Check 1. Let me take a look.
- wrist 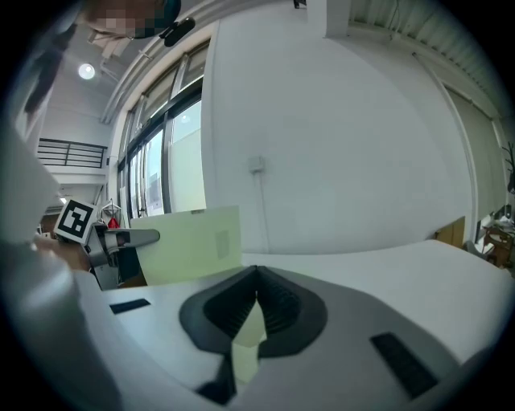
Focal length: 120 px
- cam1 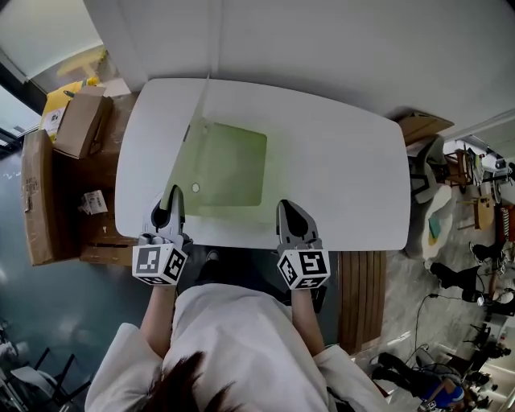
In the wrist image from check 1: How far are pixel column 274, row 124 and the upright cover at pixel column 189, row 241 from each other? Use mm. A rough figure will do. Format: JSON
{"result_mm": 705}
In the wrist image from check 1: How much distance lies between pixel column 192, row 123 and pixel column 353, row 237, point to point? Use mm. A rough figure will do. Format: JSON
{"result_mm": 2028}
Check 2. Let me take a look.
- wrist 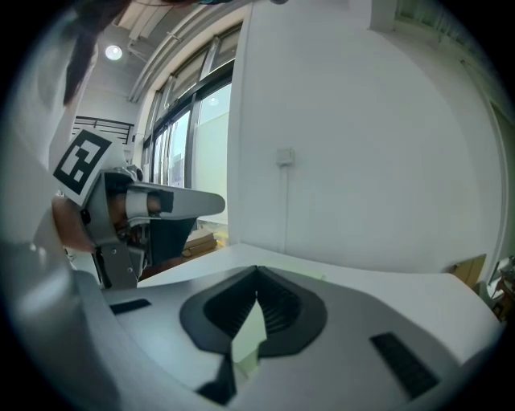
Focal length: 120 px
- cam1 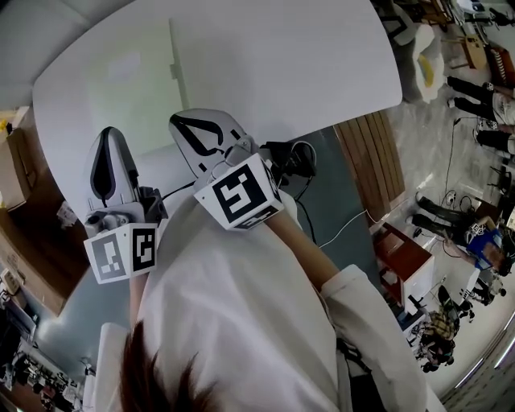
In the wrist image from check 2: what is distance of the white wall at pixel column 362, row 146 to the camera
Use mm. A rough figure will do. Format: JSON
{"result_mm": 418}
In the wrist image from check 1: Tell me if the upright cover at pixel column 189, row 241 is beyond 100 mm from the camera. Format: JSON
{"result": true}
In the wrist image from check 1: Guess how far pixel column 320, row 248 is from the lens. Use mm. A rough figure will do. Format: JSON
{"result_mm": 561}
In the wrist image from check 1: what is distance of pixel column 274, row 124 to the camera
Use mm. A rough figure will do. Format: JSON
{"result_mm": 622}
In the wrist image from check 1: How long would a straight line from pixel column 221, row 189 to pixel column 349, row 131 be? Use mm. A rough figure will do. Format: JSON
{"result_mm": 807}
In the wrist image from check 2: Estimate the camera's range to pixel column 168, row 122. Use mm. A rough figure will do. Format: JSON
{"result_mm": 1902}
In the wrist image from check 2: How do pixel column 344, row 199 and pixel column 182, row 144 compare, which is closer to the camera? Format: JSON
{"result": "pixel column 344, row 199"}
